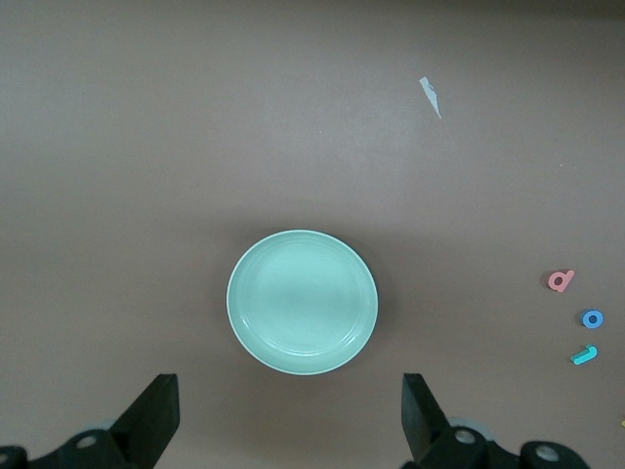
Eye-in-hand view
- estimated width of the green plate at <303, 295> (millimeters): 197
